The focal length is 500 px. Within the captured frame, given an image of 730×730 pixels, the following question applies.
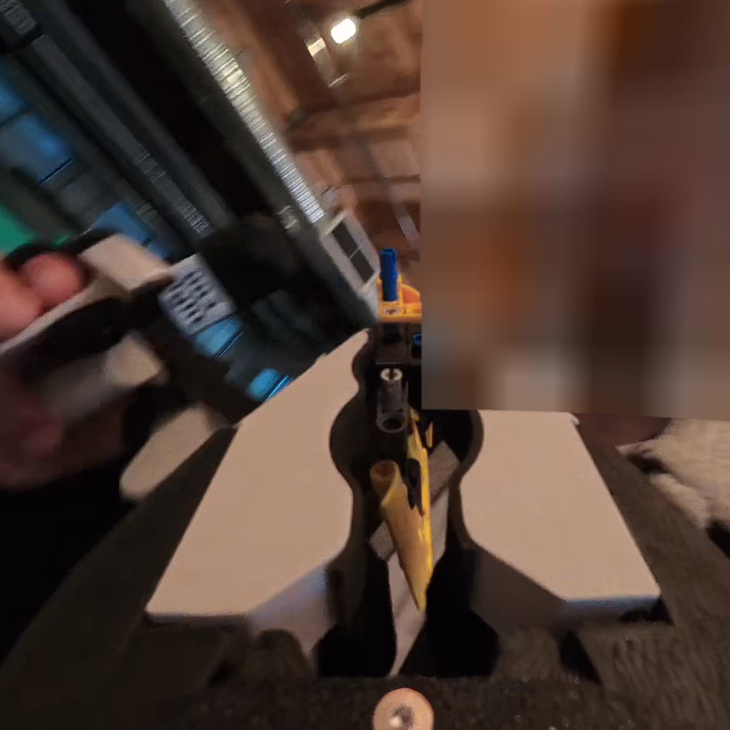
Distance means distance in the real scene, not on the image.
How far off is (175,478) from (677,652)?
0.252ft

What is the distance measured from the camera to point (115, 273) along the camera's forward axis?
0.577ft

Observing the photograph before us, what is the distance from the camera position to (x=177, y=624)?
0.064 m

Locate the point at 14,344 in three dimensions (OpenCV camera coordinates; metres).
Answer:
(-0.119, -0.006, 0.186)

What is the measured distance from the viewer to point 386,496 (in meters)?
0.119

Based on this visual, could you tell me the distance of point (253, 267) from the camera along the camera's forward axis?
30.1 centimetres

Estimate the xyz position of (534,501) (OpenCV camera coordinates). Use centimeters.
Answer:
(2.7, 2.2, 7.6)

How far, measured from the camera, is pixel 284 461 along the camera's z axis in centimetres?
8.8

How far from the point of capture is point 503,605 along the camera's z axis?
0.220 ft

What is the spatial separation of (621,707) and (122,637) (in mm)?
58

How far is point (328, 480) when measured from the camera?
3.26 inches

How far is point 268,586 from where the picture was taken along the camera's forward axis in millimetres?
67

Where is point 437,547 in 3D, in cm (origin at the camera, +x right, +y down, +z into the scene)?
(5.1, 12.5, 32.9)

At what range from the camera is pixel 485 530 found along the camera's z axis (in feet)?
0.236
